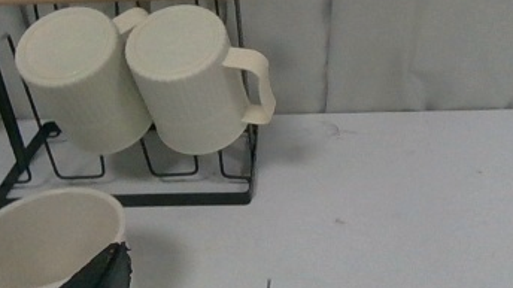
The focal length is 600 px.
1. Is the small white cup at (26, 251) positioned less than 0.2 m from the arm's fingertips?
Nope.
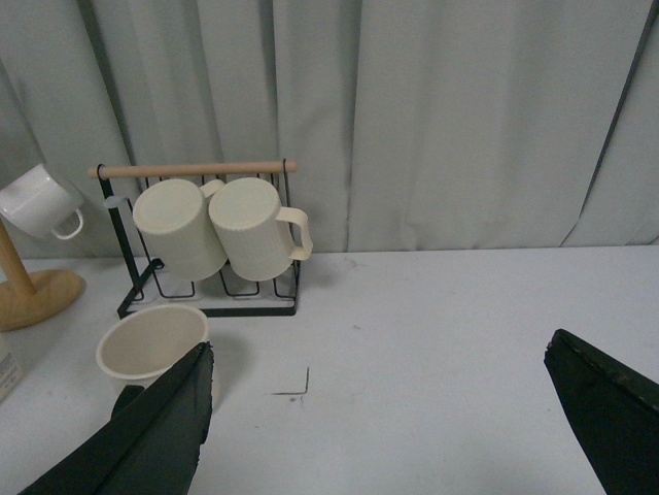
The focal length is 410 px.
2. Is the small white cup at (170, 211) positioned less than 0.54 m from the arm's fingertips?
Yep.
